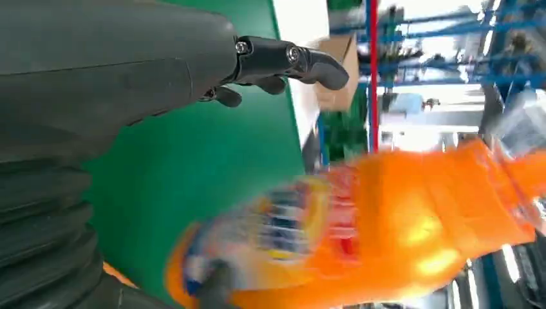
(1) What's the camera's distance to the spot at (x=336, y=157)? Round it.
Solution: Estimated at 267cm.
